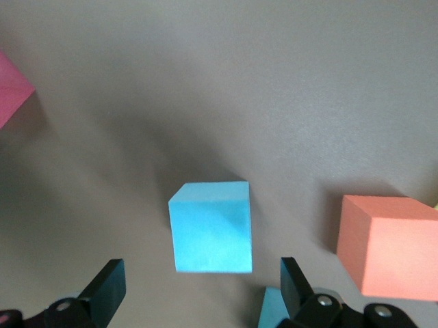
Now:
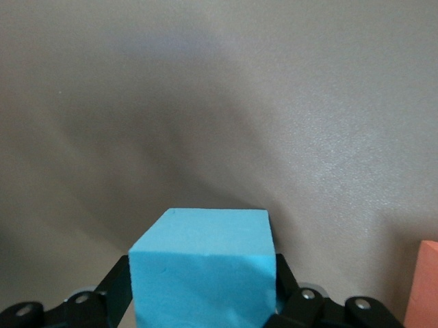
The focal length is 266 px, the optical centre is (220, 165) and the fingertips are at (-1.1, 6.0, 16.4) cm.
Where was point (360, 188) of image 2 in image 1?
[303, 164]
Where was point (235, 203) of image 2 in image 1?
[226, 178]
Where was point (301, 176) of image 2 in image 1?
[266, 159]
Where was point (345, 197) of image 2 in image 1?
[295, 170]
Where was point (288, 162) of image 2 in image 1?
[257, 150]
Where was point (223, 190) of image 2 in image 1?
[217, 170]
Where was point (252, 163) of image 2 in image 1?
[235, 152]
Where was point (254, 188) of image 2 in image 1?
[237, 168]
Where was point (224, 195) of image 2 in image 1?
[218, 173]
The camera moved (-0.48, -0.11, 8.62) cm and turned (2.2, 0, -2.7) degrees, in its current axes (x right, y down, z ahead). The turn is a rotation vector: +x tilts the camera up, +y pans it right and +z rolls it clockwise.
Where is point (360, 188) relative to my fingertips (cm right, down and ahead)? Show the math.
In image 1: (303, 164)
Lens distortion: small
Corrected for the turn = (303, 164) rotated by (-2.2, 0, 2.7) degrees = (303, 178)
Disparity in x = 303 - 360 = -57 px
Pixels from centre = 303 - 220 = 83 px
Depth = (focal length × move right - pixels from centre × move ahead) / disparity = (266 × (-0.48) - 83 × 8.62) / (-57) = (-127.68 - 715.46) / (-57) = -843.14 / (-57) = 14.8 cm
Right of the camera = (x - centre x) × depth / focal length = (360 - 220) × 14.8 / 266 = 7.8 cm
Down from the camera = (y - centre y) × depth / focal length = (188 - 165) × 14.8 / 266 = 1.3 cm
Offset = (right, down, depth) - fingertips = (7.8, 1.3, 14.8) - (-1.1, 6.0, 16.4) = (8.9, -4.7, -1.6) cm
Between the fingers? no
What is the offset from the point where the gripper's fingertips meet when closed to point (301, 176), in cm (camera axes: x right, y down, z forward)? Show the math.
In image 1: (266, 159)
Lens distortion: small
Corrected for the turn = (266, 159) rotated by (-2.2, 0, 2.7) degrees = (266, 171)
Disparity in x = 266 - 301 = -35 px
Pixels from centre = 266 - 220 = 46 px
Depth = (focal length × move right - pixels from centre × move ahead) / disparity = (266 × (-0.48) - 46 × 8.62) / (-35) = (-127.68 - 396.52) / (-35) = -524.2 / (-35) = 15.0 cm
Right of the camera = (x - centre x) × depth / focal length = (301 - 220) × 15.0 / 266 = 4.6 cm
Down from the camera = (y - centre y) × depth / focal length = (176 - 165) × 15.0 / 266 = 0.6 cm
Offset = (right, down, depth) - fingertips = (4.6, 0.6, 15.0) - (-1.1, 6.0, 16.4) = (5.7, -5.4, -1.4) cm
Between the fingers? no
